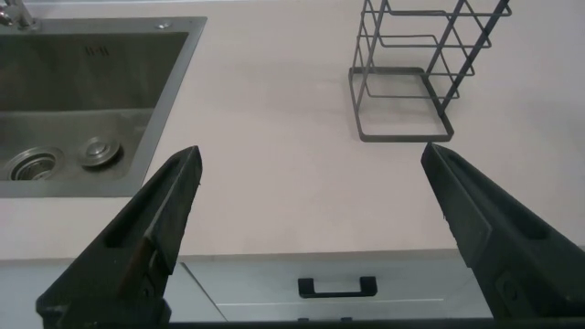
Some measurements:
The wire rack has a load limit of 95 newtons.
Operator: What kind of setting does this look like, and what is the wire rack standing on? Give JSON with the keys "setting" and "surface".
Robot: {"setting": "kitchen", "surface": "pale countertop"}
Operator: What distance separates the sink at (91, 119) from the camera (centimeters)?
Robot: 68.6 cm
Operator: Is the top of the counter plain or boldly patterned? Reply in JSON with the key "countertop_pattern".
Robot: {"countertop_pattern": "plain"}
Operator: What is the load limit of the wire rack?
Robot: The wire rack's load limit is 95 newtons.
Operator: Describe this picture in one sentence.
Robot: Two black gripper fingers reach over a pale kitchen counter with a metal sink on the left, a dark wire rack near the back and a drawer with a black handle below.
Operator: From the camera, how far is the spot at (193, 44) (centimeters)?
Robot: 55.1 cm
